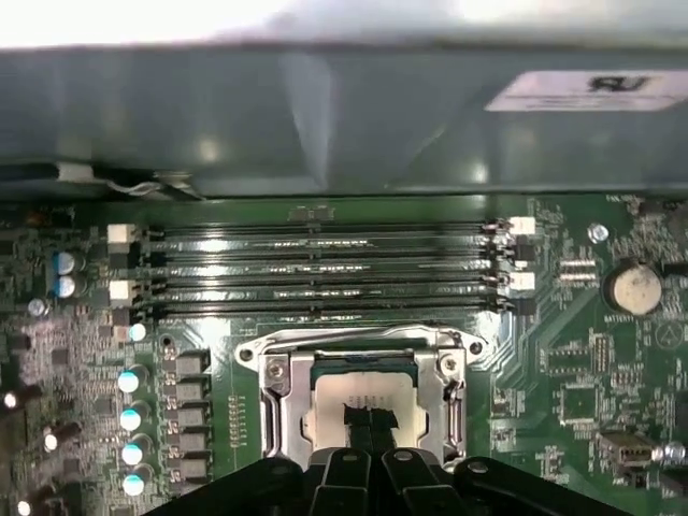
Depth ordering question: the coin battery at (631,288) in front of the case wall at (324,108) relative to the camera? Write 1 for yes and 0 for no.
0
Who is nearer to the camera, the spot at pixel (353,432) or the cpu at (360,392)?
The spot at pixel (353,432).
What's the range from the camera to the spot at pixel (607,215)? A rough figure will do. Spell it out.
Eighteen centimetres.
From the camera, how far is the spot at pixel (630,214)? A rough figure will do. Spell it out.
Eighteen centimetres.
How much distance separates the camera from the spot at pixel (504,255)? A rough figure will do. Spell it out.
Seventeen centimetres.
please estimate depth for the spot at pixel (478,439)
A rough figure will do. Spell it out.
Eighteen centimetres.
